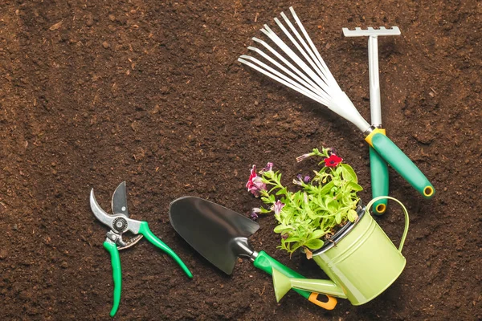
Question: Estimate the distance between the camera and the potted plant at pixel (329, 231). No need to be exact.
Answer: Approximately 4 ft

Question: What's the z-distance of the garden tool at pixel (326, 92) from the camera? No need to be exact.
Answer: Approximately 4 ft

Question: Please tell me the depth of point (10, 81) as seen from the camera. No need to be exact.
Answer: Approximately 4 ft

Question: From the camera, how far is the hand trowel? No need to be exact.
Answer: Approximately 4 ft

